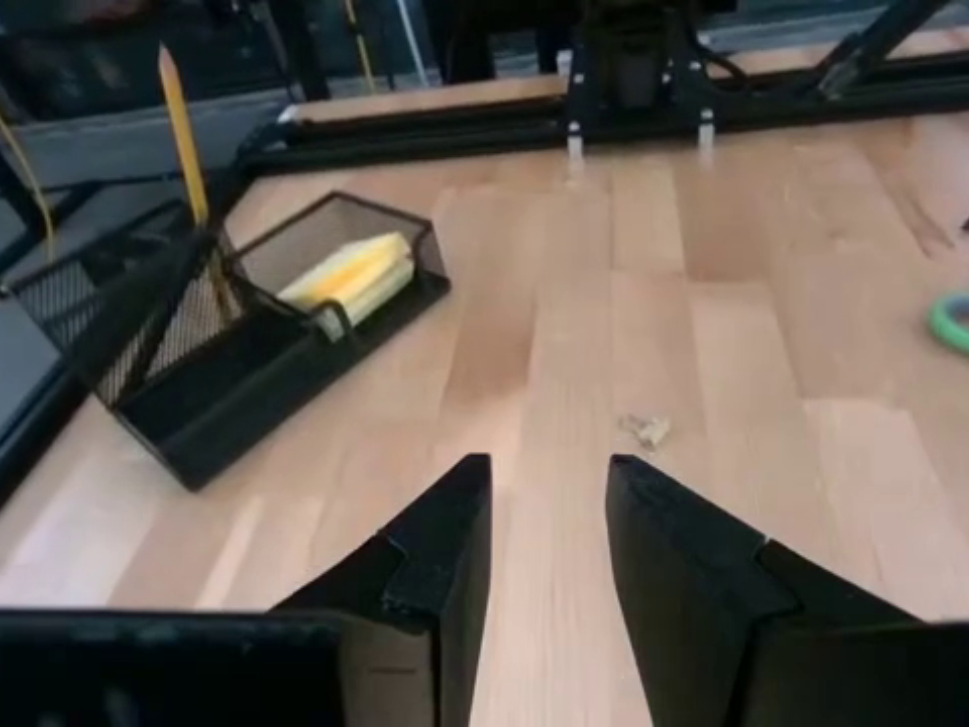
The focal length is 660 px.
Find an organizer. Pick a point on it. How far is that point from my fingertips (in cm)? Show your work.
Where the fingertips would meet: pixel (553, 484), depth ≈ 11.0 cm
Organizer: pixel (200, 356), depth ≈ 38.8 cm
Forward = object depth - fingertip depth = 38.8 - 11.0 = 27.8 cm
Right of the fingertips ≈ -18.4 cm
Down from the fingertips ≈ -2.7 cm
Straight-line distance = sqrt(forward^2 + right^2 + down^2) = sqrt(27.8^2 + (-18.4)^2 + (-2.7)^2) = 33.4 cm
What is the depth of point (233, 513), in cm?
33.4
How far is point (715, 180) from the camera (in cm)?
48.8
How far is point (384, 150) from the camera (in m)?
0.599
